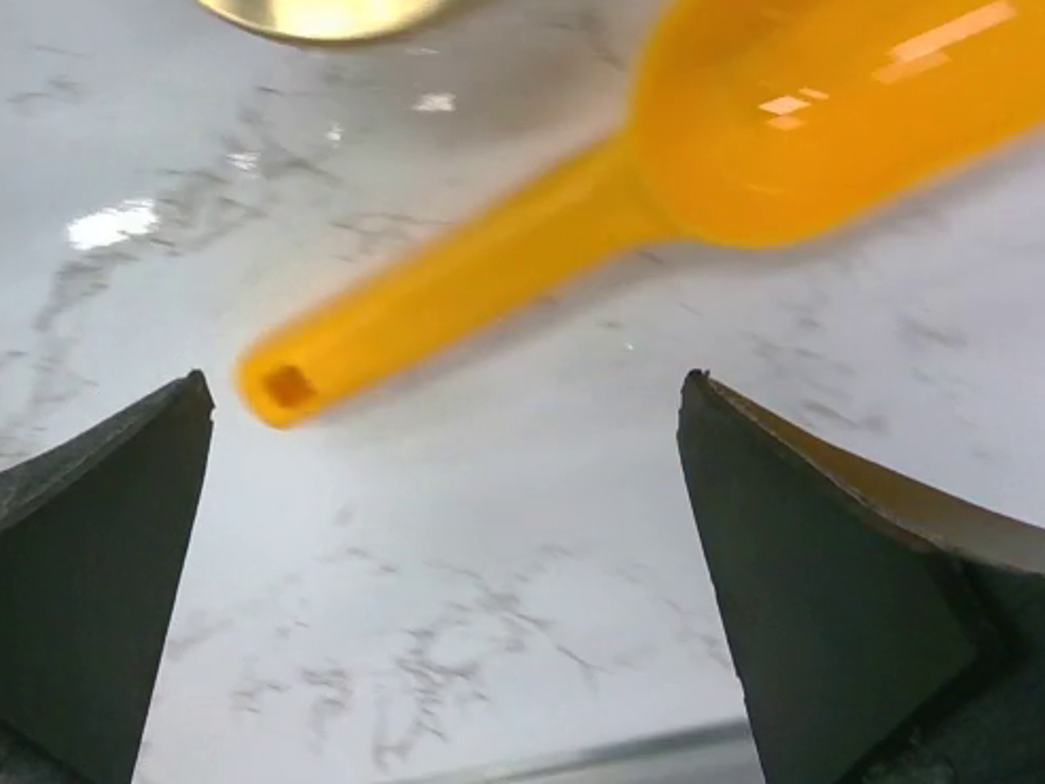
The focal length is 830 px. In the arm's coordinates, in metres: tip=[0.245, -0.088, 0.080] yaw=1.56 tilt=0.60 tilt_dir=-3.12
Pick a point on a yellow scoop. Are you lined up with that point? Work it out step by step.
Yellow scoop: at (944, 5)
Going straight down, the gripper lands at: (446, 340)
Error right in the image: about 0.101 m
Error up in the image: about 0.072 m
Image right, in the arm's axes = (cos(yaw), sin(yaw)) = (cos(1.56), sin(1.56)) = (0.011, 1.000)
Image up, in the arm's axes = (-sin(yaw), cos(yaw)) = (-1.000, 0.011)
Move = error right * image right + error up * image up = 0.101 * (0.011, 1.000) + 0.072 * (-1.000, 0.011) = (-0.071, 0.102) m
Goal = tip + move = (0.245, -0.088) + (-0.071, 0.102) = (0.174, 0.014) m
Distance to move = sqrt((-0.071)^2 + 0.102^2) = 0.124 m
Lined up (within 0.02 m)? 0.124 >= 0.02, so no
